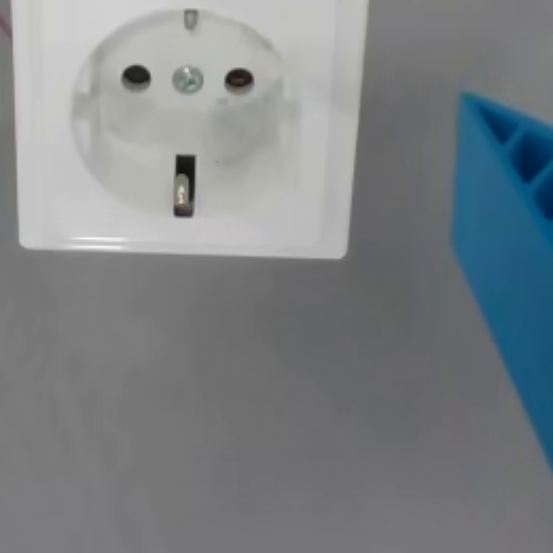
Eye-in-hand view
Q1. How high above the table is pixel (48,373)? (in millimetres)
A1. 0

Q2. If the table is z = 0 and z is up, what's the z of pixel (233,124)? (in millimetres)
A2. 35

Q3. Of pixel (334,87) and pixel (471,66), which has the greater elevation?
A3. pixel (334,87)

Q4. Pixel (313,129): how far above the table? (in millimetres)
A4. 50

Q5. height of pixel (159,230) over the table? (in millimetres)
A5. 50

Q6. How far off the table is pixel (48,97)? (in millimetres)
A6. 49

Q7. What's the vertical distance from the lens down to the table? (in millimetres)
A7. 252

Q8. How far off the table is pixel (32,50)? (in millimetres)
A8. 49

